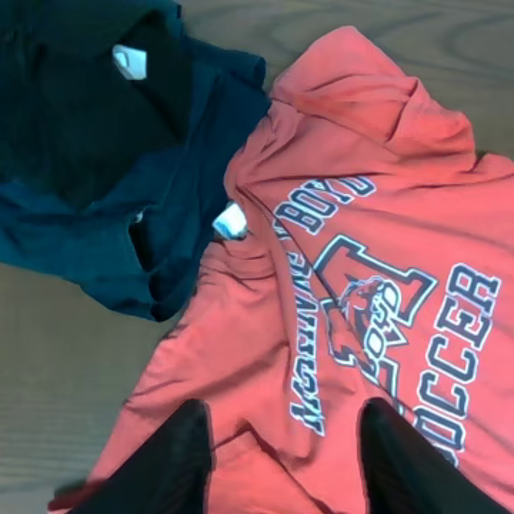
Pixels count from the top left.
how far ahead along the gripper direction is the black garment at pixel (20, 109)
I need it in inches. -> 10.2 inches
how far ahead along the gripper direction is the orange-red garment at pixel (493, 291)
I need it in inches. -> 12.5 inches
how far ahead along the gripper direction is the small white tag at pixel (129, 56)
I need it in inches. -> 12.8 inches
